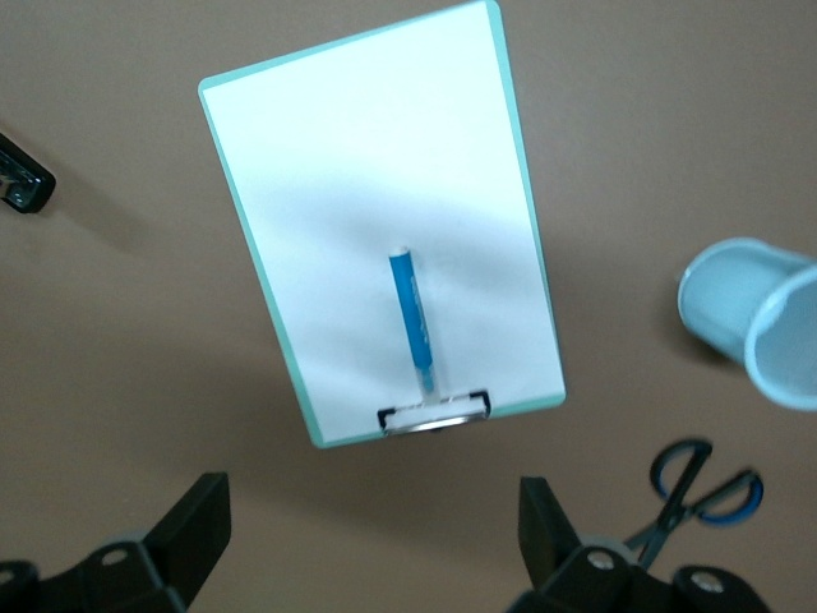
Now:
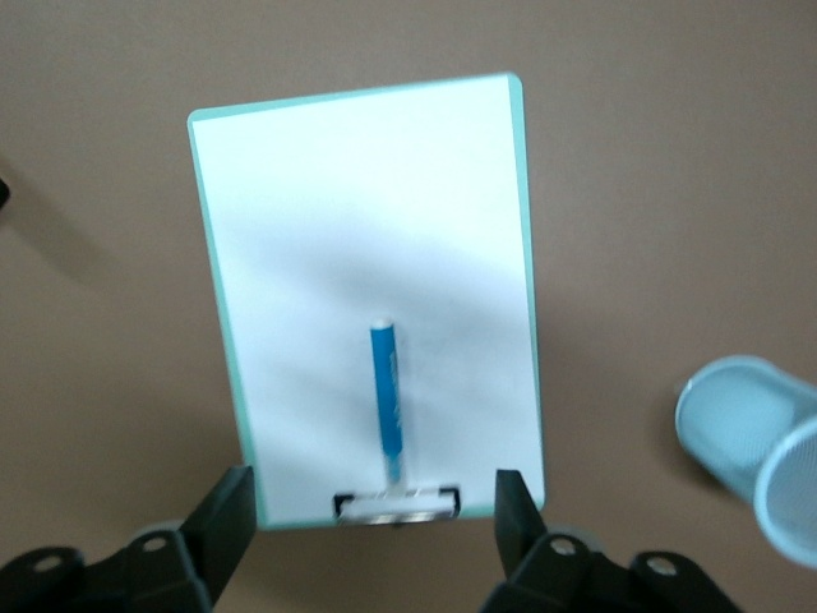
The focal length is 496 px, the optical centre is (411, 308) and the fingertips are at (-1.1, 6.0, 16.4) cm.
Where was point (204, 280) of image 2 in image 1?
[237, 236]
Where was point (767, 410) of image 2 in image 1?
[760, 283]
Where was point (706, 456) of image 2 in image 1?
[707, 332]
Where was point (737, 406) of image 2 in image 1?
[732, 284]
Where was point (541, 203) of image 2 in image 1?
[531, 120]
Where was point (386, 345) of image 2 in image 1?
[405, 270]
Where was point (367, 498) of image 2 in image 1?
[406, 409]
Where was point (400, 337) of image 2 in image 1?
[417, 262]
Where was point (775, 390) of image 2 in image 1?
[767, 264]
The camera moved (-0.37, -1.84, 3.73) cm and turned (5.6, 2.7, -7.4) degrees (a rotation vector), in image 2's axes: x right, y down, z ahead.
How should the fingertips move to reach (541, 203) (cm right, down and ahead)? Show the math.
Match in image 1: (531, 120)
Lens distortion: small
Without the rotation = (531, 120) rotated by (-5.6, -2.7, 7.4) degrees = (523, 190)
Shift in x = 523 - 541 = -18 px
Pixels from centre = 523 - 411 = 112 px
Depth = (focal length * move right - pixels from centre * move ahead) / shift = (496 * (-0.37) - 112 * 3.73) / (-18) = (-183.52 - 417.76) / (-18) = -601.28 / (-18) = 33.4 cm
Right of the camera = (x - centre x) * depth / focal length = (541 - 411) * 33.4 / 496 = 8.8 cm
Down from the camera = (y - centre y) * depth / focal length = (203 - 308) * 33.4 / 496 = -7.1 cm
From the fingertips = (right, down, depth) - fingertips = (8.8, -7.1, 33.4) - (-1.1, 6.0, 16.4) = (9.9, -13.1, 17.0) cm
Would the fingertips close on that exact spot? no
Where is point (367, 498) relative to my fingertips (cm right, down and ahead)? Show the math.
Match in image 1: (406, 409)
Lens distortion: small
Without the rotation = (406, 409) rotated by (-5.6, -2.7, 7.4) degrees = (366, 458)
Shift in y = 458 - 498 = -40 px
Pixels from centre = 458 - 308 = 150 px
Depth = (focal length * move down - pixels from centre * move ahead) / shift = (496 * (-1.84) - 150 * 3.73) / (-40) = (-912.64 - 559.5) / (-40) = -1472.14 / (-40) = 36.8 cm
Right of the camera = (x - centre x) * depth / focal length = (367 - 411) * 36.8 / 496 = -3.3 cm
Down from the camera = (y - centre y) * depth / focal length = (498 - 308) * 36.8 / 496 = 14.1 cm
From the fingertips = (right, down, depth) - fingertips = (-3.3, 14.1, 36.8) - (-1.1, 6.0, 16.4) = (-2.2, 8.1, 20.4) cm
Would the fingertips close on that exact spot? no
